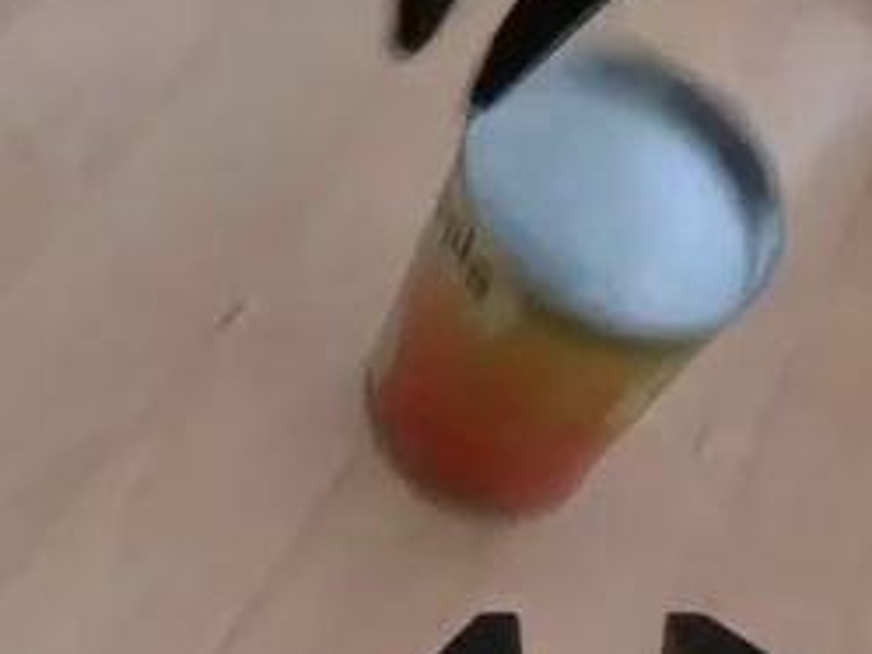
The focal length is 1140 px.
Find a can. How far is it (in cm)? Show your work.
Position in the image: (600, 250)
Edges: (448, 180), (665, 384)
Size in the image = sqrt((665 - 448)**2 + (384 - 180)**2) = 298 px
Actual size ~ 5.9 cm
Depth = focal length * actual size / size in the image = 1140 * 5.9 / 298 = 22.6 cm
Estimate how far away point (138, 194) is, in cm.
30.4
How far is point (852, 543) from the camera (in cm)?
32.6
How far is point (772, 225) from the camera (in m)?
0.22
